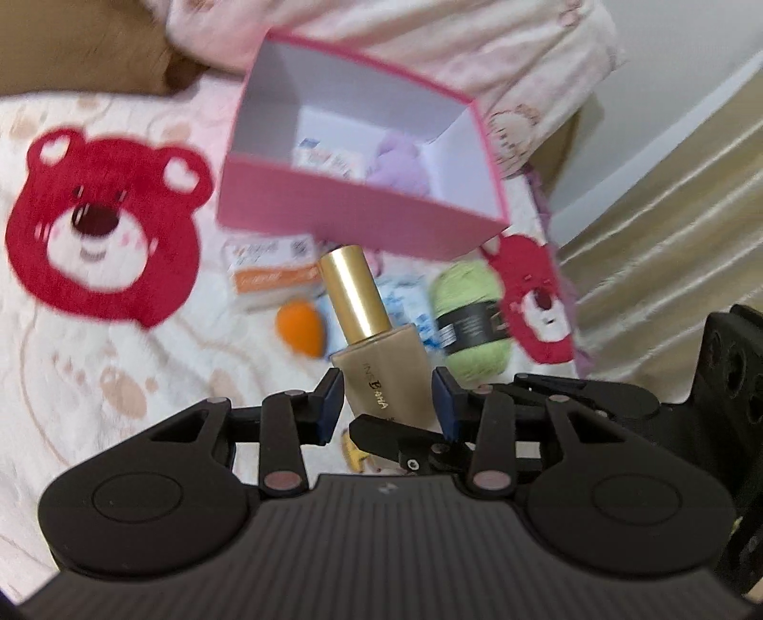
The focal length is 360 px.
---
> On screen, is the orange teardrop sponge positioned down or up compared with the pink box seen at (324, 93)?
down
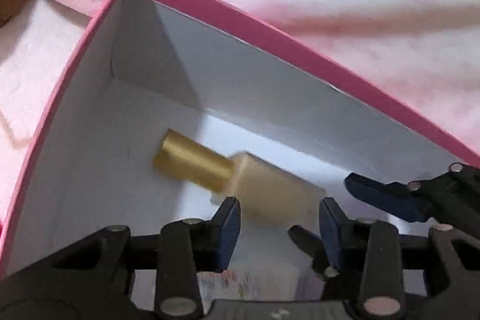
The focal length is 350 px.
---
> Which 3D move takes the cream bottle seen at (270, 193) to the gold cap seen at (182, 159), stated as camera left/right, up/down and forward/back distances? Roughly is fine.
left by 48 millimetres, up by 21 millimetres and back by 14 millimetres
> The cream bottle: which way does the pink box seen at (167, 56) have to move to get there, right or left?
right
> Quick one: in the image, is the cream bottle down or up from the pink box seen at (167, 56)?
down
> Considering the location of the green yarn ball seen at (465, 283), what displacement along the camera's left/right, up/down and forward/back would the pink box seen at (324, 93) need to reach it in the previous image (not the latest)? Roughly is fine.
right by 153 millimetres, down by 234 millimetres and back by 32 millimetres
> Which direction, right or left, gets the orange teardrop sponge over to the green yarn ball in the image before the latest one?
right
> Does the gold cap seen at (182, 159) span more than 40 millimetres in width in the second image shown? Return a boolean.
false
